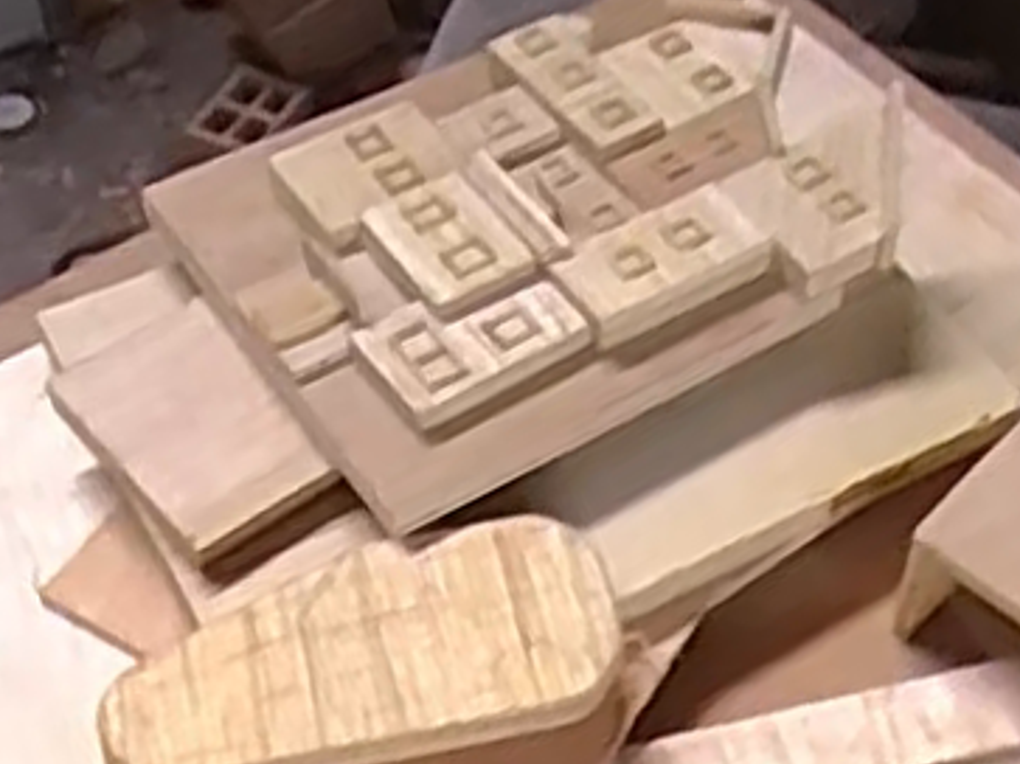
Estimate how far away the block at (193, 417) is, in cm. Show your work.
Opposite edges: (119, 336), (266, 529)
True size: about 8.8 cm
Apparent size = sqrt((266 - 119)^2 + (529 - 336)^2) = 243 px
Focal length: about 1740 px
Distance from the camera = focal length * true size / apparent size = 1740 * 8.8 / 243 = 63.0 cm
